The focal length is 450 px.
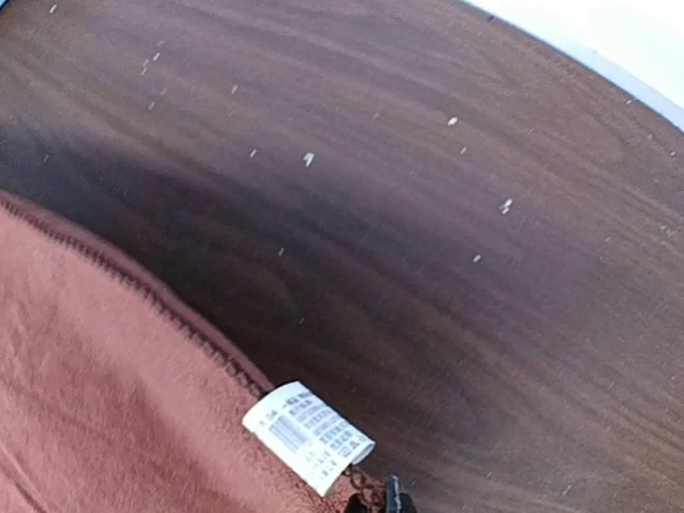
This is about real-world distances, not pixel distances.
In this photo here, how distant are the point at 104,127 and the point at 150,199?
0.225ft

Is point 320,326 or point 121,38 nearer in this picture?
point 320,326

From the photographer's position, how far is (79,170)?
249 millimetres

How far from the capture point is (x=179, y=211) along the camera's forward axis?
0.240m

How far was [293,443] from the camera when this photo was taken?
0.313ft

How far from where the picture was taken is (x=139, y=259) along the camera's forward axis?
234mm

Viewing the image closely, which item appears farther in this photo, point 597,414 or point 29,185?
point 29,185

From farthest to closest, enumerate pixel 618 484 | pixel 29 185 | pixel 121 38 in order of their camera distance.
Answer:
pixel 121 38 → pixel 29 185 → pixel 618 484

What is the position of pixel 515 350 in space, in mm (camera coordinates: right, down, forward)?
(90, 48, 217)

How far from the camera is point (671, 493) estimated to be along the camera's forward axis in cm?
19.2

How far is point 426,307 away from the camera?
0.223m

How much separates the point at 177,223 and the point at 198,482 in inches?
5.42

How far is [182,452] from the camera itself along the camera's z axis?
198 millimetres

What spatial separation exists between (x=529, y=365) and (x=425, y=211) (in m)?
0.099

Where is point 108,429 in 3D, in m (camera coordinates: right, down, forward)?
(-0.127, 0.091, 0.207)

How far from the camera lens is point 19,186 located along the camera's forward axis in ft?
0.818

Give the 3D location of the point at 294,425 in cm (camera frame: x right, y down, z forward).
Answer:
(-1.1, 3.9, 9.7)

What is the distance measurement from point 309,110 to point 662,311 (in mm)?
243

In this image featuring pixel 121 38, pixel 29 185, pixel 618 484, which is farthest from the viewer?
pixel 121 38

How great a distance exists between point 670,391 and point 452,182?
18.2 cm

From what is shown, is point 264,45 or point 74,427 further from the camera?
point 264,45

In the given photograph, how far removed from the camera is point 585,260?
22.6cm

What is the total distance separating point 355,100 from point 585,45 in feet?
0.581
